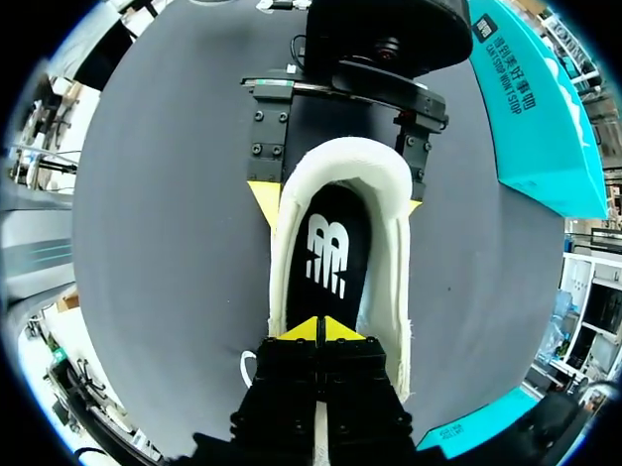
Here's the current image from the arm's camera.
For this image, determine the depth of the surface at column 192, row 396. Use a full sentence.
Relative to the camera, the surface at column 192, row 396 sits at a depth of 18.7 centimetres.
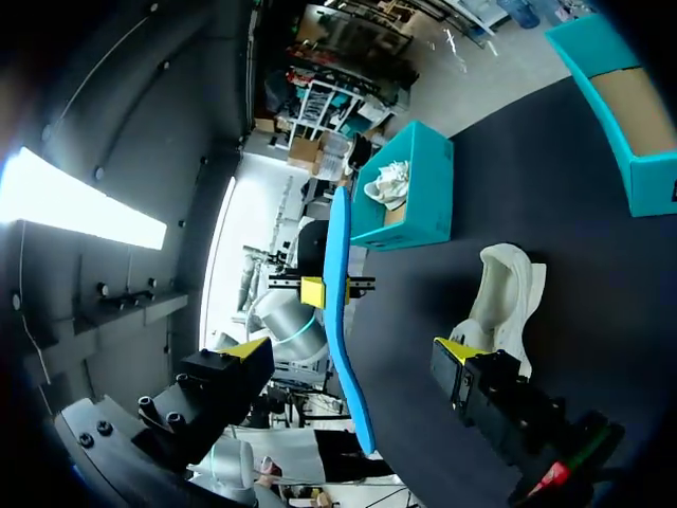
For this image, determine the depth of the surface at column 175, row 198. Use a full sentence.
Relative to the camera, the surface at column 175, row 198 sits at a depth of 306.2 centimetres.
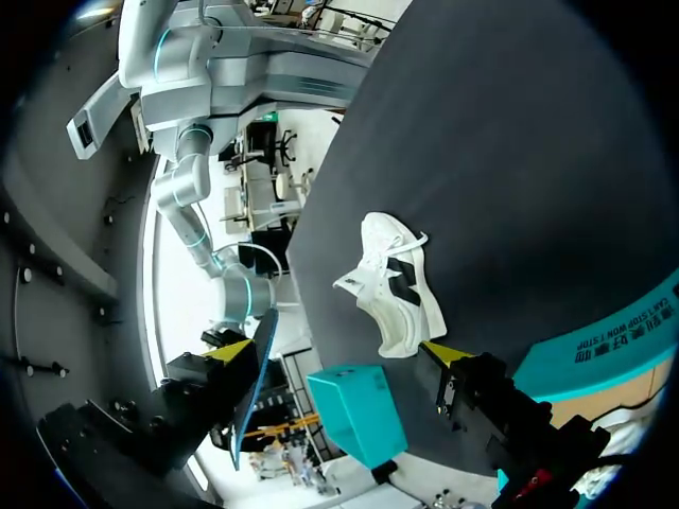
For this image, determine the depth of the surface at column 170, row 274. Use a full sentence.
Relative to the camera, the surface at column 170, row 274 sits at a depth of 280.5 centimetres.
